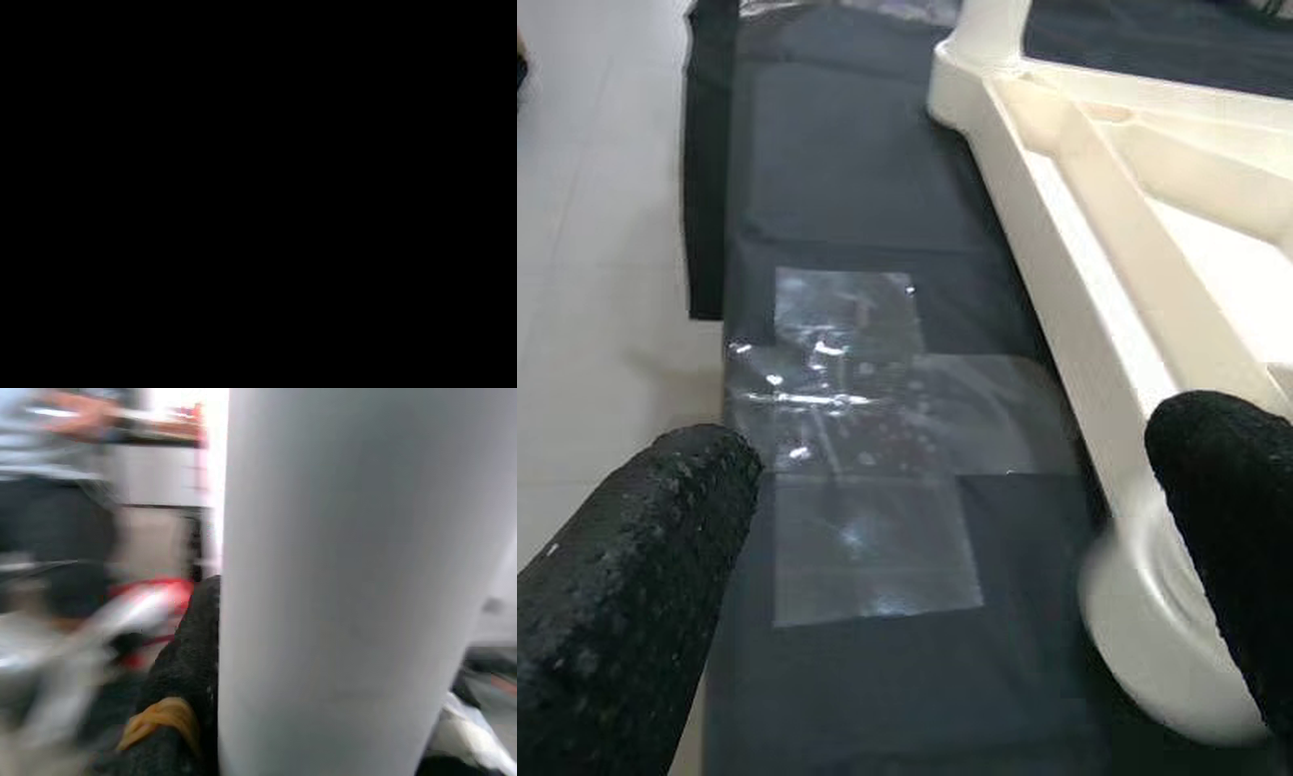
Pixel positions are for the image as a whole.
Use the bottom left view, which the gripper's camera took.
What's the range from the camera to point (x=322, y=606) (centimetres)? Answer: Roughly 6.9 cm.
What's the camera depth reading for the leg at (x=348, y=582) (centimetres)? Answer: Roughly 6.6 cm.
Report the depth value at point (x=76, y=514). Give it in centimetres. Answer: Roughly 89.2 cm.
